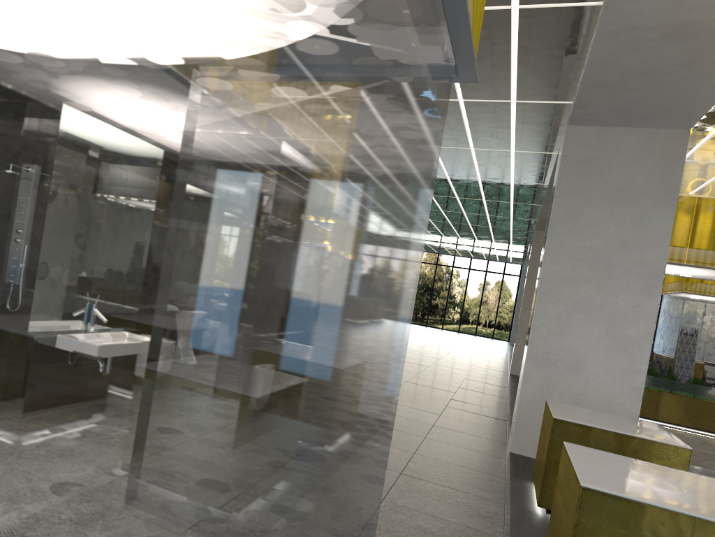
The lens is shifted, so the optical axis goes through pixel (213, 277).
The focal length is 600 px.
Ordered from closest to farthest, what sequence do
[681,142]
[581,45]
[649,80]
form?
1. [649,80]
2. [581,45]
3. [681,142]

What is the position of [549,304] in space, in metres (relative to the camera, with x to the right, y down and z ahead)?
(5.41, 0.43, 9.57)

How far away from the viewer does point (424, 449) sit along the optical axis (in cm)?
895

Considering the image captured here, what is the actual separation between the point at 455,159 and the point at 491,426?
7.06 meters

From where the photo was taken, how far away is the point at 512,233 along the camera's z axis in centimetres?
2830

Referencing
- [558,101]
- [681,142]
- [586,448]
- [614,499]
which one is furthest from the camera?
[558,101]

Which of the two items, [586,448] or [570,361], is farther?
[570,361]

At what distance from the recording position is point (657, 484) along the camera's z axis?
4.47m

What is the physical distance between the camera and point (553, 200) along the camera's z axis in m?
9.62

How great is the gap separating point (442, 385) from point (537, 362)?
6.66 m

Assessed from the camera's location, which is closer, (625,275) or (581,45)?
(581,45)

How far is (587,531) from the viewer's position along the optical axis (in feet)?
13.5

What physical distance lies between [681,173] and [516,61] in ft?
9.72

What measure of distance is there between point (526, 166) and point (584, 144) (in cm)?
574

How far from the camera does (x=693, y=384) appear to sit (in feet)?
50.8

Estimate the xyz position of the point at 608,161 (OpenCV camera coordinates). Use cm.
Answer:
(619, -180, 931)

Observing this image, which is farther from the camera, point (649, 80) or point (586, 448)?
point (649, 80)

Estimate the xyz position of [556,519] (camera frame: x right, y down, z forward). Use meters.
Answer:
(2.94, 2.07, 5.11)

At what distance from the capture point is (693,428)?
15.5 m

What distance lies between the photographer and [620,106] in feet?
27.6

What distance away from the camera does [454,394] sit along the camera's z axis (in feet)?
48.8

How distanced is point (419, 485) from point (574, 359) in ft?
13.3

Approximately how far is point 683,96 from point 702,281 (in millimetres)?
20878
